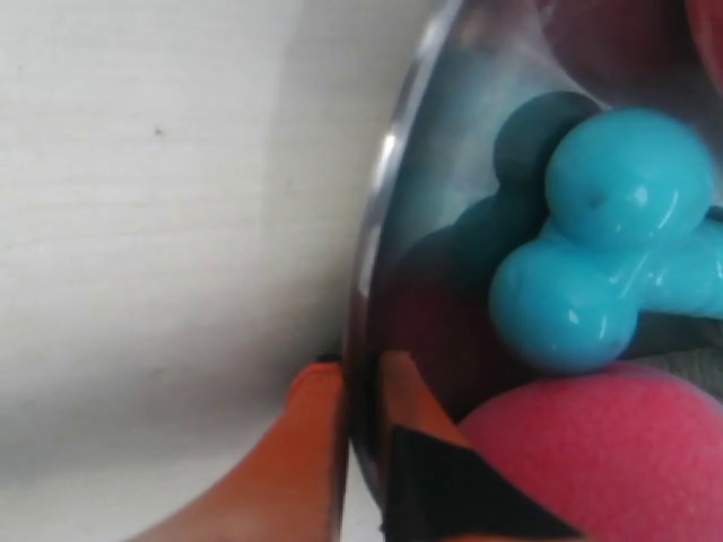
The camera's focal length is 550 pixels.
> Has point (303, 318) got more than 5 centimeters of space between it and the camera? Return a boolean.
true
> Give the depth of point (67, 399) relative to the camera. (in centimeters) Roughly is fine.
about 10 centimeters
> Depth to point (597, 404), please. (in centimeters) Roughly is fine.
about 10 centimeters
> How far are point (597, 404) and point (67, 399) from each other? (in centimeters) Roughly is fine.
about 9 centimeters
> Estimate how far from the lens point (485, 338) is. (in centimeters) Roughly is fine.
about 13 centimeters
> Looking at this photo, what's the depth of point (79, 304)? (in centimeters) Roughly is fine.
about 10 centimeters
